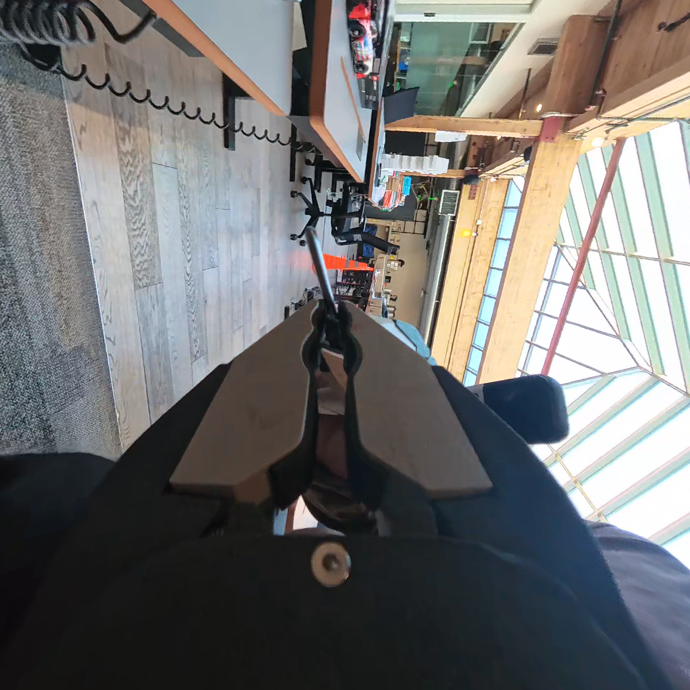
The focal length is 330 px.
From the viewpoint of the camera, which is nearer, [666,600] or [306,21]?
[666,600]

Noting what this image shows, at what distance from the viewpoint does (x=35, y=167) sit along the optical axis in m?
0.803

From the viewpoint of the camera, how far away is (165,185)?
4.220 ft

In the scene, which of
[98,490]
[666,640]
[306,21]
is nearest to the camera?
[98,490]

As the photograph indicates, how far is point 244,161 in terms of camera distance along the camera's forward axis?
1.939 meters

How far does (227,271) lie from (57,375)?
112.1 cm

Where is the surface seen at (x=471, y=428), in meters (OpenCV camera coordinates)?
(0.029, 0.019, 0.078)

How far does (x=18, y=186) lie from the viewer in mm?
770

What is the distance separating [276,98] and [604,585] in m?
0.742

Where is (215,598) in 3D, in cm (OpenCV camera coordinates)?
(-1.8, 3.5, 4.7)

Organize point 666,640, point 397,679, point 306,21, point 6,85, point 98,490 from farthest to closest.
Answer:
1. point 6,85
2. point 306,21
3. point 666,640
4. point 98,490
5. point 397,679

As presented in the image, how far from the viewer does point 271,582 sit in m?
0.049

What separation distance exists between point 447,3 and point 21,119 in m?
5.610

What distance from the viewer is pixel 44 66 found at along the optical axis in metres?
0.765

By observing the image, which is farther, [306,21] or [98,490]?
[306,21]

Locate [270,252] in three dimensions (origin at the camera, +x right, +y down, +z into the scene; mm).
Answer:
(-609, -760, 2633)

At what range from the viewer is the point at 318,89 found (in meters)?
0.658

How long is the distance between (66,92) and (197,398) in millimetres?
1261

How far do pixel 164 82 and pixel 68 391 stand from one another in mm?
1167

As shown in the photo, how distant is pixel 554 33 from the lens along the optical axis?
4566 mm

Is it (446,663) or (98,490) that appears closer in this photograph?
(446,663)

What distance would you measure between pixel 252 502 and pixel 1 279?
1.097 metres

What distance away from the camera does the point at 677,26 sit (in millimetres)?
3209
